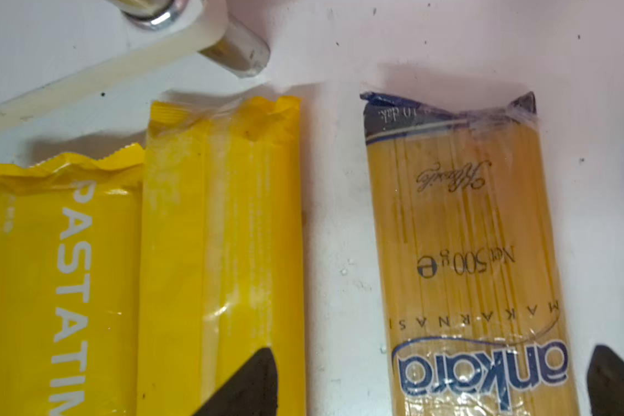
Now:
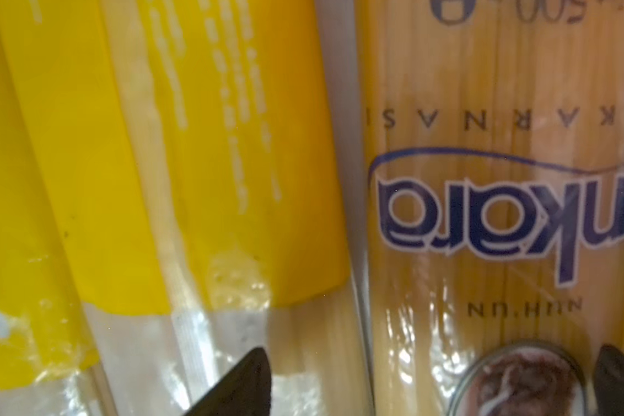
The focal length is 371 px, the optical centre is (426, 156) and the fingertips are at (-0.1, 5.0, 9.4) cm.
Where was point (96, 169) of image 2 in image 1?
[176, 358]
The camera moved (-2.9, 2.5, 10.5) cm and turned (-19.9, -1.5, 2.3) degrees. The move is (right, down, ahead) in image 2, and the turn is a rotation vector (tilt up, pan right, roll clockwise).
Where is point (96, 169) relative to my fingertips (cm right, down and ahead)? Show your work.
In image 1: (176, 358)
Lens distortion: small
Without the rotation = (176, 358) rotated by (19.9, 1.5, -2.3) degrees = (222, 219)
Parallax in x = 222 − 96 = 126 px
Pixels from centre = 222 − 426 = -204 px
Depth = (focal length × move right − pixels from centre × move ahead) / parallax = (371 × (-2.9) − (-204) × 10.5) / 126 = (-1075.9 − (-2142)) / 126 = 1066.1 / 126 = 8.5 cm
Right of the camera = (x − centre x) × depth / focal length = (96 − 426) × 8.5 / 371 = -7.6 cm
Down from the camera = (y − centre y) × depth / focal length = (169 − 156) × 8.5 / 371 = 0.3 cm
Offset = (right, down, depth) − fingertips = (-7.6, 0.3, 8.5) − (-0.1, 5.0, 9.4) = (-7.5, -4.7, -0.9) cm
If I closed now, would that point be between the fingertips? no
